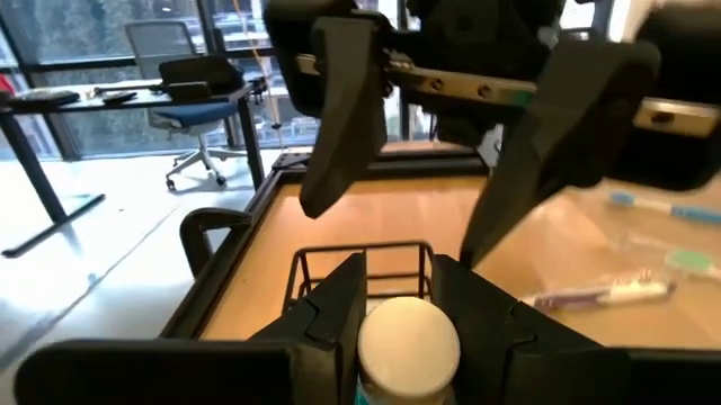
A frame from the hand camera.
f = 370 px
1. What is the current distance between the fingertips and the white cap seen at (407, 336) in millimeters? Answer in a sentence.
The white cap seen at (407, 336) is located 31mm from the end effector's fingertips.
